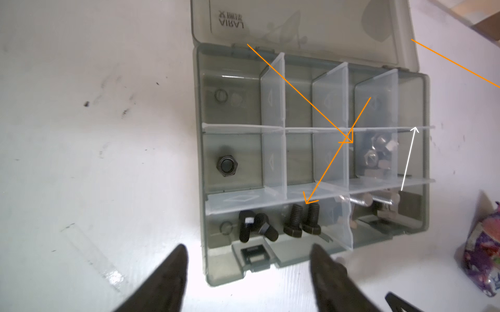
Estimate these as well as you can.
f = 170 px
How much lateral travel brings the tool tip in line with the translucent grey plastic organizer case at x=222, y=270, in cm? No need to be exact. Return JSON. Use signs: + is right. {"right_cm": -3}
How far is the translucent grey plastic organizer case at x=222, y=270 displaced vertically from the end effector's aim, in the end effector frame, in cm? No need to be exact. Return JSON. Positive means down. {"down_cm": 8}
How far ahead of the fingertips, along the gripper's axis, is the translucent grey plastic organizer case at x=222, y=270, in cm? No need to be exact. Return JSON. {"value_cm": 4}
